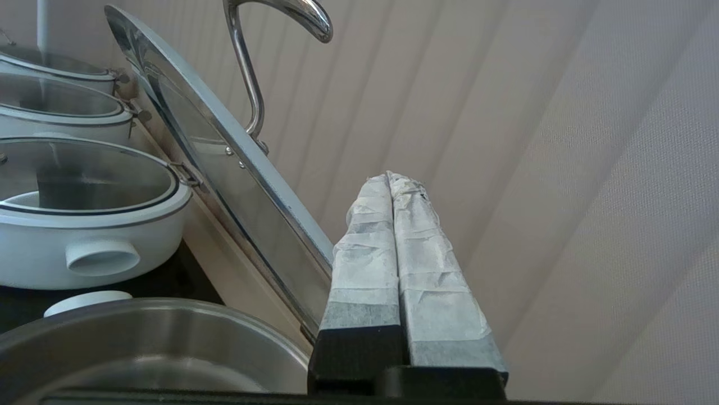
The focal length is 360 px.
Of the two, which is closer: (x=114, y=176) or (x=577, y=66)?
(x=577, y=66)

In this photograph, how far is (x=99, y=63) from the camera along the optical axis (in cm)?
128.7

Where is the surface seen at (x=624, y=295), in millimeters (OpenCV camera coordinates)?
(201, 67, 267)

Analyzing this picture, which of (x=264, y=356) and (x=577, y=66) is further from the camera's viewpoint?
(x=264, y=356)

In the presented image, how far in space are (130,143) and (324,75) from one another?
2.227 ft

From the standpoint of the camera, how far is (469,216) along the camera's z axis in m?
0.358

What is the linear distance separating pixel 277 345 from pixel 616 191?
0.342m

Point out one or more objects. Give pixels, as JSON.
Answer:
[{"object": "lid", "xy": [224, 168]}]

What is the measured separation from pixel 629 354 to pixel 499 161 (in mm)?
184

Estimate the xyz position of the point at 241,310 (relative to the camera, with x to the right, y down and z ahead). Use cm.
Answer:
(-19.2, 16.7, 57.4)

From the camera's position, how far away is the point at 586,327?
28.7 centimetres

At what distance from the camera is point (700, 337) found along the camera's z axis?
23.9 centimetres

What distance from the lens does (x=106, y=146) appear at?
693 mm

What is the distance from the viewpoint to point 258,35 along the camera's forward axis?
619 millimetres

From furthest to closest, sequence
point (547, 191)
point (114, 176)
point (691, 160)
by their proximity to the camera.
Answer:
point (114, 176) > point (547, 191) > point (691, 160)

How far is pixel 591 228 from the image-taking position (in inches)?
11.09

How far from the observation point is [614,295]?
10.70 inches

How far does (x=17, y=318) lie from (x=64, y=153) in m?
0.339
